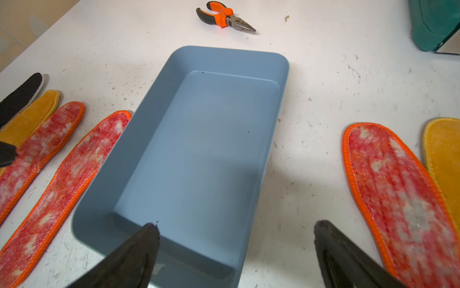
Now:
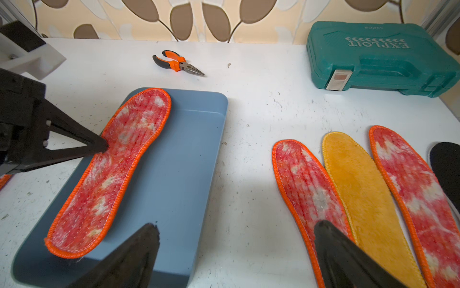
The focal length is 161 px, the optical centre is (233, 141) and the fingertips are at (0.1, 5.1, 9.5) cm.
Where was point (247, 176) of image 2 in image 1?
[305, 165]
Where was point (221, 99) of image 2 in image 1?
[279, 63]
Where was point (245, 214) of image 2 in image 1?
[301, 211]
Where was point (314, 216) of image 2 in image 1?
[404, 235]
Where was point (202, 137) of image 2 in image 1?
[250, 110]
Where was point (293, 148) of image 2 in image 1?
[376, 136]
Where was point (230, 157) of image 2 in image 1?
[284, 138]
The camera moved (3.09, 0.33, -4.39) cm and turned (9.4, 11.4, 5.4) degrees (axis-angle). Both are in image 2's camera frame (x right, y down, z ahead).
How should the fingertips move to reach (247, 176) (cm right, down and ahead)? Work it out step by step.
Same point in image 1: (305, 165)
Lens distortion: small
Corrected for the turn = (305, 165) rotated by (-9.4, -11.4, -5.4) degrees = (274, 185)
Parallax in x = 274 - 247 = 27 px
Pixels from centre = 274 - 233 = 41 px
Depth = (focal length * move right - pixels from centre * move ahead) / parallax = (161 * 3.09 - 41 * (-4.39)) / 27 = (497.49 - (-179.99)) / 27 = 677.48 / 27 = 25.1 cm
Right of the camera ~ 2.2 cm
Down from the camera ~ 5.1 cm
From the fingertips = (right, down, depth) - fingertips = (2.2, 5.1, 25.1) - (0.1, 5.1, 9.5) = (2.1, 0.0, 15.6) cm
Between the fingers? no
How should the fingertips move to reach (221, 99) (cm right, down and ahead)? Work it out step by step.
Same point in image 1: (279, 63)
Lens distortion: small
Corrected for the turn = (279, 63) rotated by (-9.4, -11.4, -5.4) degrees = (238, 93)
Parallax in x = 238 - 221 = 17 px
Pixels from centre = 238 - 233 = 5 px
Depth = (focal length * move right - pixels from centre * move ahead) / parallax = (161 * 3.09 - 5 * (-4.39)) / 17 = (497.49 - (-21.95)) / 17 = 519.44 / 17 = 30.6 cm
Right of the camera ~ -2.2 cm
Down from the camera ~ -7.3 cm
From the fingertips = (right, down, depth) - fingertips = (-2.2, -7.3, 30.6) - (0.1, 5.1, 9.5) = (-2.3, -12.4, 21.1) cm
Between the fingers? no
